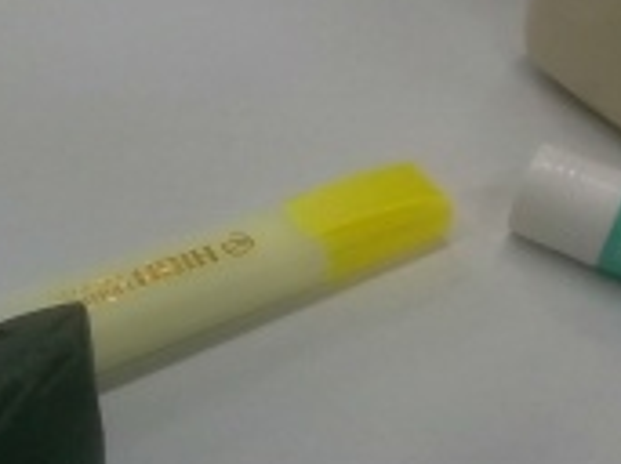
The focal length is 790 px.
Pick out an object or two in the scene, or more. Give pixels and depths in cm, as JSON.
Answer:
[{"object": "yellow highlighter", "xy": [223, 266], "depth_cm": 18.4}]

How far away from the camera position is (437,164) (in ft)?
0.78

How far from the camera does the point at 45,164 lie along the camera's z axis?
227mm

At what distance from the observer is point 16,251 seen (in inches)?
7.96

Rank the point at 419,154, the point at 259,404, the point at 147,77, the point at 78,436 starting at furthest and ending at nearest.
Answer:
the point at 147,77 → the point at 419,154 → the point at 259,404 → the point at 78,436

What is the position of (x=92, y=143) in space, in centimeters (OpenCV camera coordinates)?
(-6.2, -2.5, 23.6)

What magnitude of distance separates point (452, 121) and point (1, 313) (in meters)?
0.15

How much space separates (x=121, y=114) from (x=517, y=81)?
13.3 cm

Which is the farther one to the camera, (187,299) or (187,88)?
(187,88)

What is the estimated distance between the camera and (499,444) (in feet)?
0.55

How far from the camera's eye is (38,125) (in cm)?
24.1

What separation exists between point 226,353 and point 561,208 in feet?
0.30

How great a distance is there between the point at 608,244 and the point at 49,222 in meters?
0.14

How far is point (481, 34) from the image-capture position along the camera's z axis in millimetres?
295

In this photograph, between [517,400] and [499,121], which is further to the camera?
[499,121]

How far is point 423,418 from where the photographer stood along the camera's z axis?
6.71 inches

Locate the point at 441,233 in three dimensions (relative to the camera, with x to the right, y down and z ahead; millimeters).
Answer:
(35, 1, 206)

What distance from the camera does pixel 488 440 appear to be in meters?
0.17
